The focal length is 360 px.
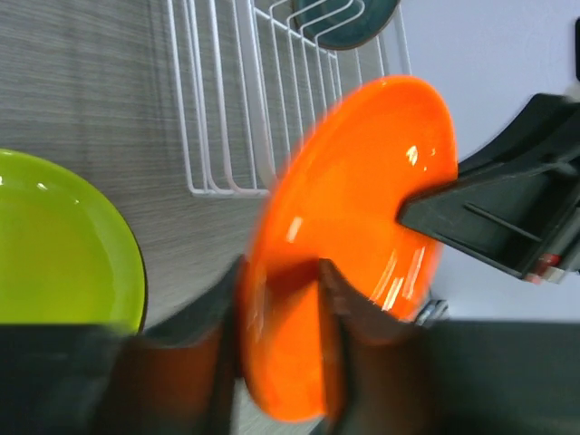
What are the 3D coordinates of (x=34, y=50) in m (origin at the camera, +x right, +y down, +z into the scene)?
(-0.160, -0.106, 0.220)

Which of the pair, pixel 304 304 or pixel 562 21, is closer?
pixel 304 304

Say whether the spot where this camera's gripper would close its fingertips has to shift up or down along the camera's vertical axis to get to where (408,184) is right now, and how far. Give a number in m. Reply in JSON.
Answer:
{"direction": "up", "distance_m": 0.036}

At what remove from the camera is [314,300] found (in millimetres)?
152

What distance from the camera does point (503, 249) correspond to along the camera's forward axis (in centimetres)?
20.3

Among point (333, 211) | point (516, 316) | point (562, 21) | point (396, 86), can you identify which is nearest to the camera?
point (396, 86)

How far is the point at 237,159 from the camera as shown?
35.0 centimetres

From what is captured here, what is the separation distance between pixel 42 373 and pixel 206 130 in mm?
312

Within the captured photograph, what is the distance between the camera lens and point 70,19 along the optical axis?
239 millimetres

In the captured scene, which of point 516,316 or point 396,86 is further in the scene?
point 516,316

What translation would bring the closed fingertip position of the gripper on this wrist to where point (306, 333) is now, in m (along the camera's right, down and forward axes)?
(0.010, 0.031, 0.003)

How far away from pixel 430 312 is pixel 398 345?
0.801m

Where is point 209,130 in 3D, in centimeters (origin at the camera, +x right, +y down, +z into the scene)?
(-7.4, -8.1, 32.6)

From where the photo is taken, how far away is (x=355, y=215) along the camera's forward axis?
16.8 cm

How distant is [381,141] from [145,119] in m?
0.199

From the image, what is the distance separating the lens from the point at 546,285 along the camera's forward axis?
2.337 ft

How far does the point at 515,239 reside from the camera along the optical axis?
0.200 m

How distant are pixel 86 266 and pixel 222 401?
17.4 centimetres

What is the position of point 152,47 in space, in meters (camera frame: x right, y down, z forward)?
(-0.113, -0.141, 0.289)

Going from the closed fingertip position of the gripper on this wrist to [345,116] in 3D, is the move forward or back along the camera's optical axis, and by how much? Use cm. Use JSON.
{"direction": "back", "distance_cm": 3.1}

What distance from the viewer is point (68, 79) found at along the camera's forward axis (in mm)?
233

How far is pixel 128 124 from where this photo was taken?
0.861 feet

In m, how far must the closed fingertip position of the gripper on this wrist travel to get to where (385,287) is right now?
0.073

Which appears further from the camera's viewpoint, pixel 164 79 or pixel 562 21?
pixel 562 21

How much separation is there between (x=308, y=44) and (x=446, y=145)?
1.237 ft

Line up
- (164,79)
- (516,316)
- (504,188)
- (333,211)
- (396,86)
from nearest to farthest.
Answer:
(396,86), (333,211), (504,188), (164,79), (516,316)

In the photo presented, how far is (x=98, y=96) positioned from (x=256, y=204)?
0.169 m
